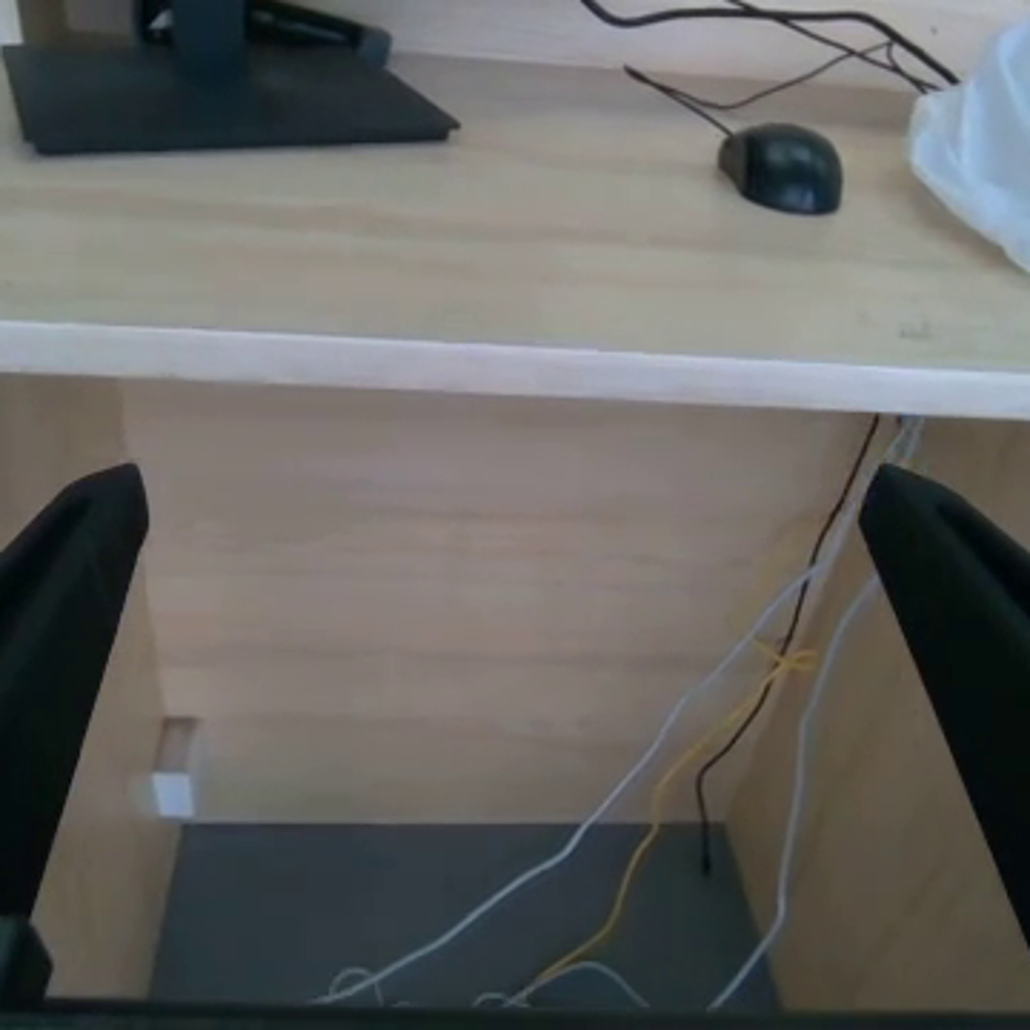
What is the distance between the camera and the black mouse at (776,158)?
46.7 centimeters or so.

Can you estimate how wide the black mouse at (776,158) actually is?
I'd say 6.0 centimeters.

